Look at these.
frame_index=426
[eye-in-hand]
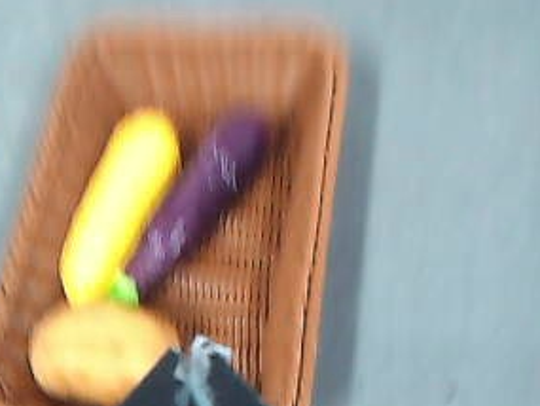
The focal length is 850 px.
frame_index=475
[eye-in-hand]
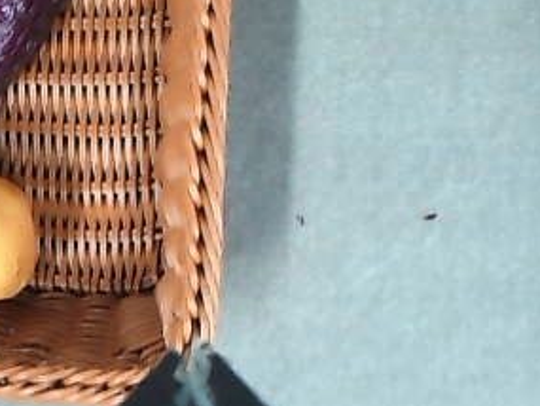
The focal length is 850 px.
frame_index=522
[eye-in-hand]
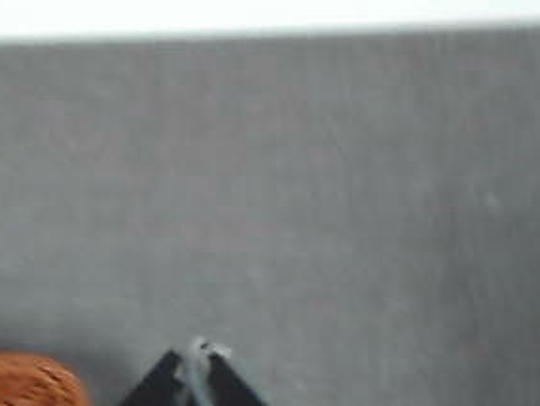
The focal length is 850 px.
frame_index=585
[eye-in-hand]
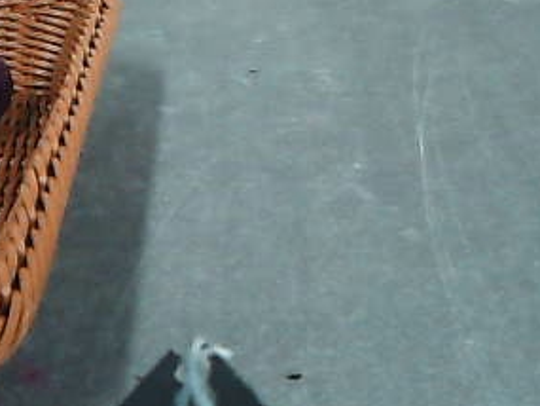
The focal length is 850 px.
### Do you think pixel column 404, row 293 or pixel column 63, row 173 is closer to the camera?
Pixel column 63, row 173.

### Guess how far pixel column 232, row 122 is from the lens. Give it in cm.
43.9 cm.

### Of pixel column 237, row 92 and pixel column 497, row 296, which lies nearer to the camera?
Pixel column 497, row 296.

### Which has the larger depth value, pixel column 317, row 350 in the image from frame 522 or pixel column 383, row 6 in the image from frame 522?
Pixel column 383, row 6 in the image from frame 522.

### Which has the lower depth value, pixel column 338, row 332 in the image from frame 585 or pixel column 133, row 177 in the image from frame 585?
Pixel column 338, row 332 in the image from frame 585.

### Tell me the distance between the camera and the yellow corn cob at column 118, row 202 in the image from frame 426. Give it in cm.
53.3 cm.

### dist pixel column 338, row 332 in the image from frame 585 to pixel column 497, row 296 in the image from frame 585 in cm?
6.7 cm.

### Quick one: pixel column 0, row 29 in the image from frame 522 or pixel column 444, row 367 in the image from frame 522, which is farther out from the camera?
Pixel column 0, row 29 in the image from frame 522.

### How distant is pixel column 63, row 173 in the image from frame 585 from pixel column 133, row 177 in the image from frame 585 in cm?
11.9 cm.

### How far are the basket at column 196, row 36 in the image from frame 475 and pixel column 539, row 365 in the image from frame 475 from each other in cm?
19.5 cm.

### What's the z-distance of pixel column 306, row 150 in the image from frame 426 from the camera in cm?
56.1 cm.

